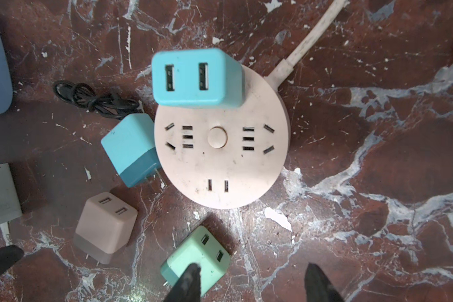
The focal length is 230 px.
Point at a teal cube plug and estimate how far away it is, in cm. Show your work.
Position in the image: (201, 250)
Opposite edges: (178, 246), (215, 283)
Size in pixels = sqrt((215 - 178)**2 + (283 - 246)**2) = 52 px
True size ~ 4.1 cm
Distance = focal length * true size / size in pixels = 230 * 4.1 / 52 = 18.1 cm
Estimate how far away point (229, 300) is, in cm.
21.4
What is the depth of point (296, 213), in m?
0.190
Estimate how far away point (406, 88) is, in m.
0.161
